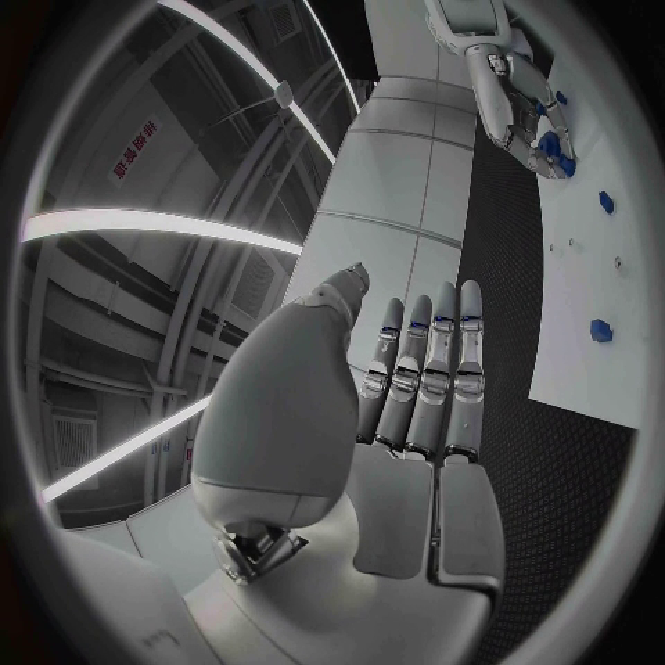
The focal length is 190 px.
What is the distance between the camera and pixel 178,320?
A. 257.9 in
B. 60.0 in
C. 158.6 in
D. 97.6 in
B
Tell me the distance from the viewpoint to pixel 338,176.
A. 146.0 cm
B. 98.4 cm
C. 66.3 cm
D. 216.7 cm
A
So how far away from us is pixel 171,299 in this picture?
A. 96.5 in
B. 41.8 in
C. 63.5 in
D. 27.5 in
C
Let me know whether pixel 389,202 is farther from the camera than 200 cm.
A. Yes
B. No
B
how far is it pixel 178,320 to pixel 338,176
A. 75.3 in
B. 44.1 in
A
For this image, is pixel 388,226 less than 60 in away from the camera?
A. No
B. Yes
B
